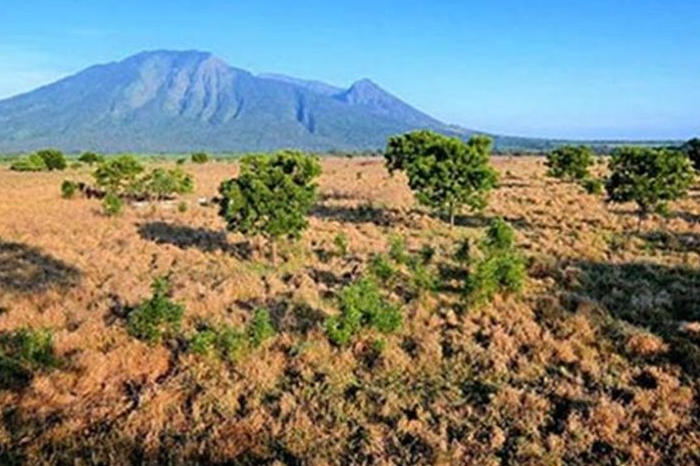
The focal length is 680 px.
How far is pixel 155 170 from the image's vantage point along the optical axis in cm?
4868

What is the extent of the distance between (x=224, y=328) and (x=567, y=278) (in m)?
11.5

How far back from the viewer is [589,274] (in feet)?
74.4

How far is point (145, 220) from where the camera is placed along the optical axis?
125ft

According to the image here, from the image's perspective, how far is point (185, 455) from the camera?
34.7 feet

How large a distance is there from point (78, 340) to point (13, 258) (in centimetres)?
1322

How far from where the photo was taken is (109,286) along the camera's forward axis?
70.1 ft

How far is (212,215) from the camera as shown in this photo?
40459 mm

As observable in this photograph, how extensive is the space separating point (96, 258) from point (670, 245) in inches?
918

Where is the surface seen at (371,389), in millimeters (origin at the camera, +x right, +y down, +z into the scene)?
(411, 3010, 13055)

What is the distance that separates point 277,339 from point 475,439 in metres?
6.05

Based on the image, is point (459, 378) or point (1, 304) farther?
point (1, 304)

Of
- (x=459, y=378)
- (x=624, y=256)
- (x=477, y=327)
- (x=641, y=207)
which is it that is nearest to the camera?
(x=459, y=378)

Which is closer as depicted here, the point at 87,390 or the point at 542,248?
the point at 87,390

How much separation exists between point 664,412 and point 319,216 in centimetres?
2944

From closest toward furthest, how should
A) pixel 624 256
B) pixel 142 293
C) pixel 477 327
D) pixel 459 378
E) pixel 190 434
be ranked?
pixel 190 434 < pixel 459 378 < pixel 477 327 < pixel 142 293 < pixel 624 256

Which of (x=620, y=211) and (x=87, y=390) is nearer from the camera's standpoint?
(x=87, y=390)

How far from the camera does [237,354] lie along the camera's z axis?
14.5m

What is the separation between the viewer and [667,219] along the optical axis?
35543mm

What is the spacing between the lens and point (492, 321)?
681 inches

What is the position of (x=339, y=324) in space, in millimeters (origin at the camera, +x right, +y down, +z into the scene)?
(-243, 2123, 15851)

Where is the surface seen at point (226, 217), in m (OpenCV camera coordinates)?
(-4.88, -0.61, 26.97)

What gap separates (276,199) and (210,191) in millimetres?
32753
